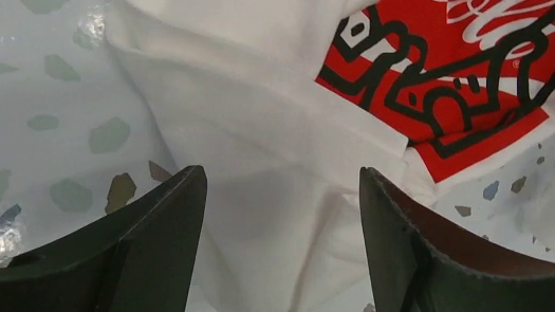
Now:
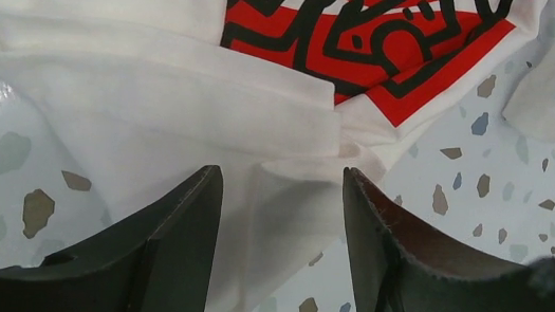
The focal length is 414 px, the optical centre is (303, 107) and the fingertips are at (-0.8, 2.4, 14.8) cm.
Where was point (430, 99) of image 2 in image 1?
[468, 166]
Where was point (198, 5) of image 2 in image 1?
[304, 45]
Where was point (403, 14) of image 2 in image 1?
[453, 83]
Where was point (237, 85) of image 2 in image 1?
[332, 123]
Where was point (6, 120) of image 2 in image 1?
[117, 106]
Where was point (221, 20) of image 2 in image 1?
[322, 61]
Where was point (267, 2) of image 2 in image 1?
[351, 50]
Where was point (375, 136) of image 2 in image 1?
[417, 187]
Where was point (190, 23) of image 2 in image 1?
[295, 58]
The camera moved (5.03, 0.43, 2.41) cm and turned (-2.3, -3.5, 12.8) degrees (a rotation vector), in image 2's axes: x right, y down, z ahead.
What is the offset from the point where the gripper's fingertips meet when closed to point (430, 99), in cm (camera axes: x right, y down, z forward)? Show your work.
Match in image 1: (468, 166)
Lens distortion: small
Without the rotation = (468, 166) rotated by (2.3, 3.5, -12.8) degrees = (505, 109)
Shift in x = 505 − 430 = 75 px
Pixels from centre = 505 − 303 = 202 px
Depth = (focal length × move right − pixels from centre × move ahead) ÷ shift = (414 × 5.03 − 202 × 2.41) ÷ 75 = (2082.42 − 486.82) ÷ 75 = 1595.6 ÷ 75 = 21.3 cm
Right of the camera = (x − centre x) × depth ÷ focal length = (430 − 303) × 21.3 ÷ 414 = 6.5 cm
Down from the camera = (y − centre y) × depth ÷ focal length = (99 − 107) × 21.3 ÷ 414 = -0.4 cm
Offset = (right, down, depth) − fingertips = (6.5, -0.4, 21.3) − (-0.8, 2.4, 14.8) = (7.3, -2.8, 6.5) cm
If I closed now, would that point be between the fingertips? no
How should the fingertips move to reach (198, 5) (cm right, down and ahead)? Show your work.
Match in image 1: (304, 45)
Lens distortion: small
Without the rotation = (304, 45) rotated by (2.3, 3.5, -12.8) degrees = (313, 26)
Shift in x = 313 − 198 = 115 px
Pixels from centre = 313 − 303 = 10 px
Depth = (focal length × move right − pixels from centre × move ahead) ÷ shift = (414 × 5.03 − 10 × 2.41) ÷ 115 = (2082.42 − 24.1) ÷ 115 = 2058.32 ÷ 115 = 17.9 cm
Right of the camera = (x − centre x) × depth ÷ focal length = (198 − 303) × 17.9 ÷ 414 = -4.5 cm
Down from the camera = (y − centre y) × depth ÷ focal length = (5 − 107) × 17.9 ÷ 414 = -4.4 cm
Offset = (right, down, depth) − fingertips = (-4.5, -4.4, 17.9) − (-0.8, 2.4, 14.8) = (-3.7, -6.8, 3.1) cm
If I closed now, would that point be between the fingertips? no
